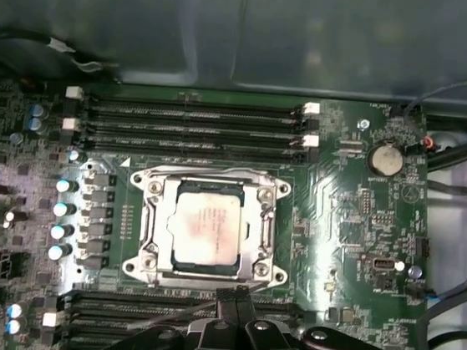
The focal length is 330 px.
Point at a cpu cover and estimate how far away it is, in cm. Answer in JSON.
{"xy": [159, 220], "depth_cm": 20.5}
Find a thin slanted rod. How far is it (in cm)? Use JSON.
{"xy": [187, 311], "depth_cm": 20.0}
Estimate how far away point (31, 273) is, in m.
0.205
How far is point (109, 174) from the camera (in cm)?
21.3
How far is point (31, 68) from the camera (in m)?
0.204
